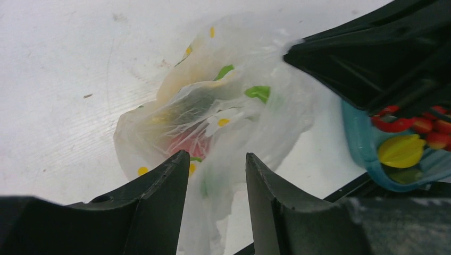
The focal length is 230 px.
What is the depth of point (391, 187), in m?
0.41
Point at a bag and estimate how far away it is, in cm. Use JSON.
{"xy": [229, 110], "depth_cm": 20.7}
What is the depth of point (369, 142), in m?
0.38
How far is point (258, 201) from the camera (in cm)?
9.2
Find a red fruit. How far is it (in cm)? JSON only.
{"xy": [437, 139], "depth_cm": 46.9}
